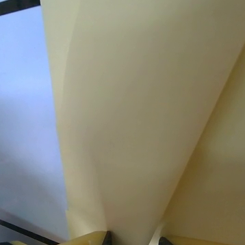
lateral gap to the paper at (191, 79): 1.0 cm right
